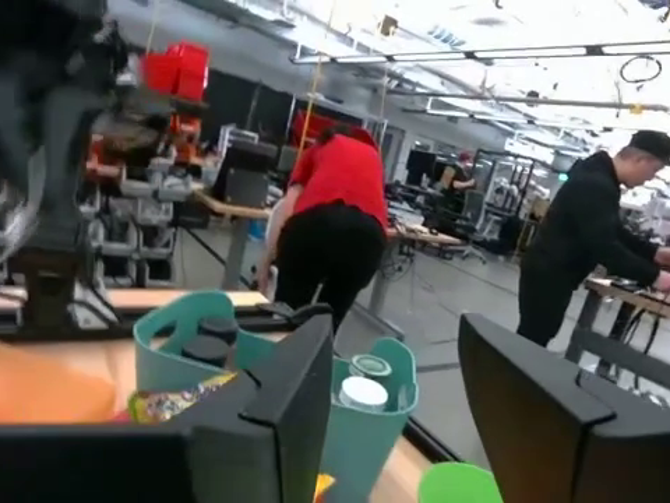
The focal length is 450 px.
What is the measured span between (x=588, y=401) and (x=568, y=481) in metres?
0.011

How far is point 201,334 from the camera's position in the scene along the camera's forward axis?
1.610 feet

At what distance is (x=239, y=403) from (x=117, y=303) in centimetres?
73.2

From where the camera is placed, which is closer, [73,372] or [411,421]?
[73,372]

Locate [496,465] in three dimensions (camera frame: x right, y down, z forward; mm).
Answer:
(31, 41, 84)

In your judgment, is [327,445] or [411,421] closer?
[327,445]

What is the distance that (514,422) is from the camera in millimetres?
76

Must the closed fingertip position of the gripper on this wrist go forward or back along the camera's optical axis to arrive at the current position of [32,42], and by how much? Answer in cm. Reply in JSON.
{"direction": "forward", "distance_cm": 17.8}

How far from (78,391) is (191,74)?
6.404 ft

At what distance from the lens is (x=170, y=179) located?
2109 millimetres

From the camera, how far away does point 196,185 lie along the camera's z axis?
2.335m

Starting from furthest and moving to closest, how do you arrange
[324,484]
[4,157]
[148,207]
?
[148,207] > [324,484] > [4,157]

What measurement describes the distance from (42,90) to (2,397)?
12.39 inches

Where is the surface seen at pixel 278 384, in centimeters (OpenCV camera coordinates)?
(-0.9, 2.0, 6.9)

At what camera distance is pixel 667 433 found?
1.78 inches

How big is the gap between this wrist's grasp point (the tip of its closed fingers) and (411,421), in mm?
529

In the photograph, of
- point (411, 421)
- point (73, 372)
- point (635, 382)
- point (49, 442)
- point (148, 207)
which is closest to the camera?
point (49, 442)

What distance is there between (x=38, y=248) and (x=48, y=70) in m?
0.333

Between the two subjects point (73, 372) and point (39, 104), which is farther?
point (73, 372)

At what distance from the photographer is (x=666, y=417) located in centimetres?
5.7

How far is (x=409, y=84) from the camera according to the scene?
5.264 metres

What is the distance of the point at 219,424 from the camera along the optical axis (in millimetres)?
58

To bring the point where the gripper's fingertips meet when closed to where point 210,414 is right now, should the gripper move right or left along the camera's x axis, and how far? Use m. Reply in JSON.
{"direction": "left", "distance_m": 0.031}

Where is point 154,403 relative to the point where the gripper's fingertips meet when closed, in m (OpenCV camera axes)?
(-0.165, 0.107, 0.270)

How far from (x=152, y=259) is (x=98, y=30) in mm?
2002

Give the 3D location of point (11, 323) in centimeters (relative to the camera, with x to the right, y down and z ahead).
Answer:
(-40.8, 9.1, 57.8)

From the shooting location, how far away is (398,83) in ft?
17.260
